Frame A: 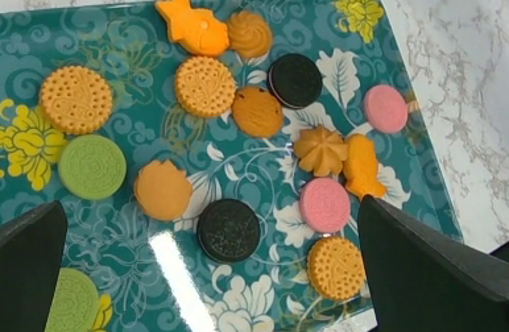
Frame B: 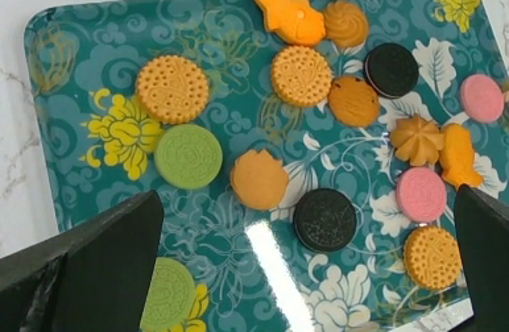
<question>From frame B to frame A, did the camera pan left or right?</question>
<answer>right</answer>
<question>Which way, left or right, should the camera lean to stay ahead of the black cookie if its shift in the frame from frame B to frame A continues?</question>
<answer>left</answer>
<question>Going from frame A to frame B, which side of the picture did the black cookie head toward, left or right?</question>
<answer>right</answer>
